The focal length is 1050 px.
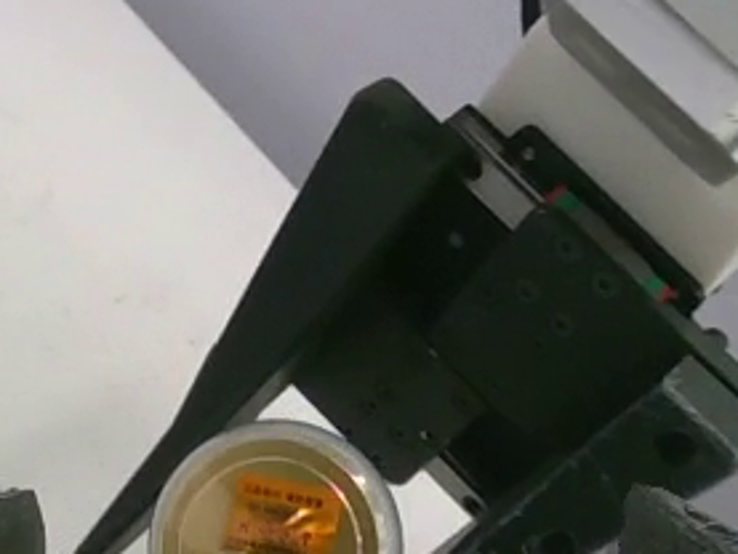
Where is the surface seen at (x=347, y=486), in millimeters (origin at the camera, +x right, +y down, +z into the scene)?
(-4, 36, 175)

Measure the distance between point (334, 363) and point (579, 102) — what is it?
0.295ft

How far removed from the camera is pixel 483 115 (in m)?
0.217

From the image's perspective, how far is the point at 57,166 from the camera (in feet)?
1.993

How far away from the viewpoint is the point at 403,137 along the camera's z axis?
20.0 cm

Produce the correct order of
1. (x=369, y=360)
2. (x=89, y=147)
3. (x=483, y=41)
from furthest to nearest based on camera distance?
(x=483, y=41), (x=89, y=147), (x=369, y=360)

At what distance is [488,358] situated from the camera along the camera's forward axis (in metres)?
0.225

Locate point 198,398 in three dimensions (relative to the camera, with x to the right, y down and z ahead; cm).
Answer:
(-3.6, 2.6, 21.8)

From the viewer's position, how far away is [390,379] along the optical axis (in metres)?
0.248

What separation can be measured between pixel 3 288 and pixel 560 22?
415 mm

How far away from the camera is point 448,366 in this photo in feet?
0.771

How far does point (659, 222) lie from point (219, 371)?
0.093 m

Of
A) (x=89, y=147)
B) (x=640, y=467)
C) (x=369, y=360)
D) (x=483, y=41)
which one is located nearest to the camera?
(x=640, y=467)

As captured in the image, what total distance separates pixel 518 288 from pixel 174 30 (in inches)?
25.20

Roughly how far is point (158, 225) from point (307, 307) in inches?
16.98

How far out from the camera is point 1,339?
50.4 cm

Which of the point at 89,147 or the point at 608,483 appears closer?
the point at 608,483

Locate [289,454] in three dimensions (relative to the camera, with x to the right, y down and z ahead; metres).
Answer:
(-0.014, 0.030, 0.176)

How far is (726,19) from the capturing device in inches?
6.22

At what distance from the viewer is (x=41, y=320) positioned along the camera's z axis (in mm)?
527

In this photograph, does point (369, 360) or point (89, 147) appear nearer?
point (369, 360)

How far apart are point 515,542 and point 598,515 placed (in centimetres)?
1.7

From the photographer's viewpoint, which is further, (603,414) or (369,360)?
(369,360)
